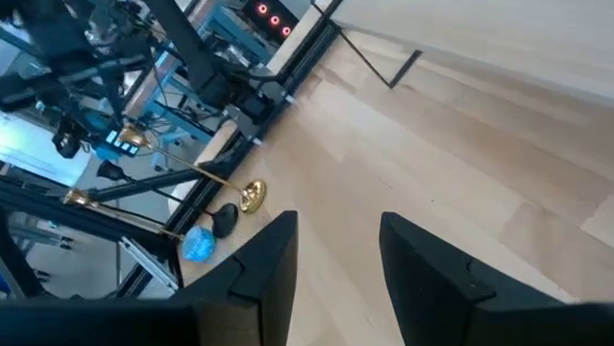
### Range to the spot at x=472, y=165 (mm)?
Approximately 383 mm.

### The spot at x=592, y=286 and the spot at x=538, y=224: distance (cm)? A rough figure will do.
Approximately 6 cm.

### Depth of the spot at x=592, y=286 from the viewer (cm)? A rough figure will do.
Approximately 27 cm.

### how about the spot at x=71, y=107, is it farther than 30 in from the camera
No.

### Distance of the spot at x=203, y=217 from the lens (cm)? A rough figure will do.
Approximately 75 cm.

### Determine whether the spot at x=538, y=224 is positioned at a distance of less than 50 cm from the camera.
Yes.

